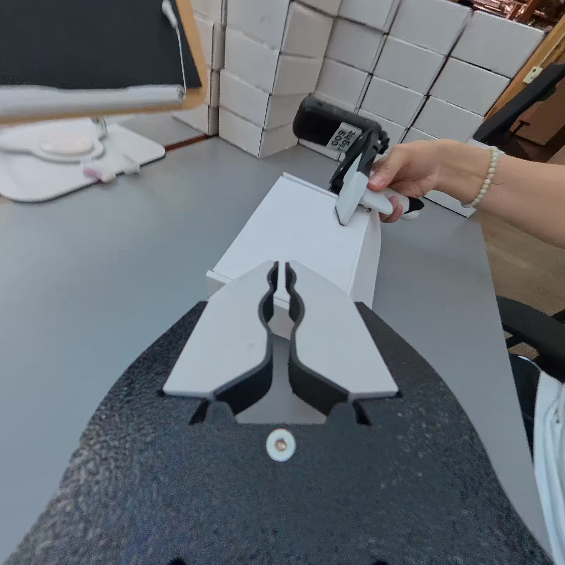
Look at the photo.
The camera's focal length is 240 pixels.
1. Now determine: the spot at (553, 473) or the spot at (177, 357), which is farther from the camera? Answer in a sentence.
Between the spot at (177, 357) and the spot at (553, 473), the one that lies farther from the camera is the spot at (553, 473).
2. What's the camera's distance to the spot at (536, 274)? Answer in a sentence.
In this image, the depth of the spot at (536, 274) is roughly 1962 millimeters.
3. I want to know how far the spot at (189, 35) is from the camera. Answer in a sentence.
Along the camera's viewing axis, the spot at (189, 35) is 316 millimeters out.
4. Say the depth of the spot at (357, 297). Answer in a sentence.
The distance from the camera to the spot at (357, 297) is 198 millimeters.
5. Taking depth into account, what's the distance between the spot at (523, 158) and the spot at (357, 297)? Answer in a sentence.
As the crow flies, the spot at (523, 158) to the spot at (357, 297) is 6796 millimeters.
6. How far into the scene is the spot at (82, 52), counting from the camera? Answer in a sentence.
In camera coordinates, the spot at (82, 52) has a depth of 233 millimeters.
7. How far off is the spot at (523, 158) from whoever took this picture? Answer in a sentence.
From where the picture was taken, the spot at (523, 158) is about 4581 millimeters away.
